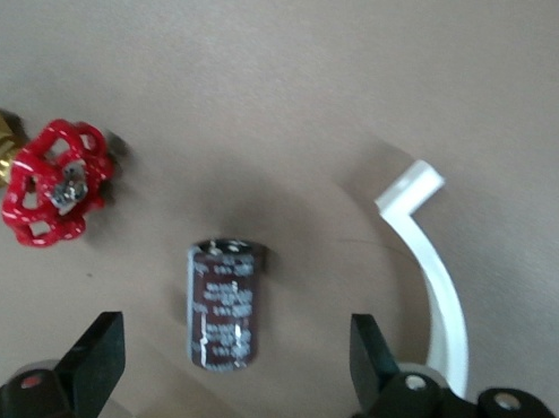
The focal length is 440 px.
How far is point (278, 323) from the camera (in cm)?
19.5
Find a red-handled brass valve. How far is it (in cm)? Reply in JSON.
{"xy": [52, 183], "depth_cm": 15.3}
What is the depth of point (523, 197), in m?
0.178
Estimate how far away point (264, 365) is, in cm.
19.8
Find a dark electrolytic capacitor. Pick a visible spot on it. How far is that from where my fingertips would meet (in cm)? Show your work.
Where the fingertips would meet: at (236, 342), depth ≈ 16.4 cm
Dark electrolytic capacitor: at (225, 304), depth ≈ 16.8 cm
Forward = object depth - fingertip depth = 16.8 - 16.4 = 0.4 cm
Right of the fingertips ≈ -0.4 cm
Down from the fingertips ≈ -1.3 cm
Distance = √(forward² + right² + down²) = √(0.4² + (-0.4)² + (-1.3)²) = 1.4 cm
